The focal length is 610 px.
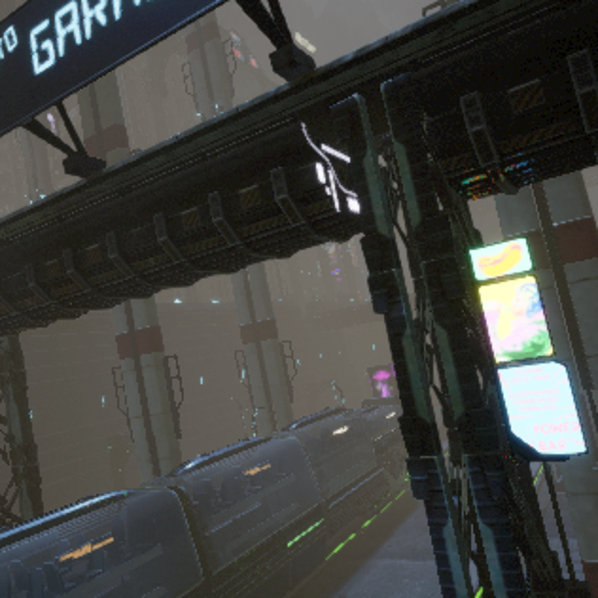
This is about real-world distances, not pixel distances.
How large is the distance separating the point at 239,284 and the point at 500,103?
26.5m

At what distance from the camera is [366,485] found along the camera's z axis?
2888 centimetres

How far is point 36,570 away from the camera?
12908mm

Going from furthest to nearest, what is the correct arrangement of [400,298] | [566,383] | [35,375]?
1. [35,375]
2. [400,298]
3. [566,383]

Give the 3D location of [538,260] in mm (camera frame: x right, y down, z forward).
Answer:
(6374, -1064, 18405)

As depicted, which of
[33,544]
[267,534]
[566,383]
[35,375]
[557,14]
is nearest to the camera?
[557,14]

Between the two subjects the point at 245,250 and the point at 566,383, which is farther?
the point at 245,250

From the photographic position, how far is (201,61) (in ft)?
118

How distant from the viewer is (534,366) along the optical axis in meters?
9.52

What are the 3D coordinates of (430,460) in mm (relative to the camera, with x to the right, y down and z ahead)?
(1943, 2537, 10025)

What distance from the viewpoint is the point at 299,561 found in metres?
22.3

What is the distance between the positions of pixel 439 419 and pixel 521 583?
50.7m

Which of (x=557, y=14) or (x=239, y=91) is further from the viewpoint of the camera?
(x=239, y=91)

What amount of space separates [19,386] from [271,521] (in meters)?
9.89

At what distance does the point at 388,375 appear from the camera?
4954 centimetres

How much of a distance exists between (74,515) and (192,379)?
3380 cm

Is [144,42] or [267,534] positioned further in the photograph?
[267,534]

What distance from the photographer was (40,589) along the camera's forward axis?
1273cm

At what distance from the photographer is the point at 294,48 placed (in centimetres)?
897

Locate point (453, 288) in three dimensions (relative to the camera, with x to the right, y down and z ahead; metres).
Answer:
(2.22, -0.15, 9.83)

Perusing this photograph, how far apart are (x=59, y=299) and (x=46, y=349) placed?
23.9 metres

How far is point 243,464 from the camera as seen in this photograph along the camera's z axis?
49.5 m

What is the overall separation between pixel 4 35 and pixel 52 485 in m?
29.4
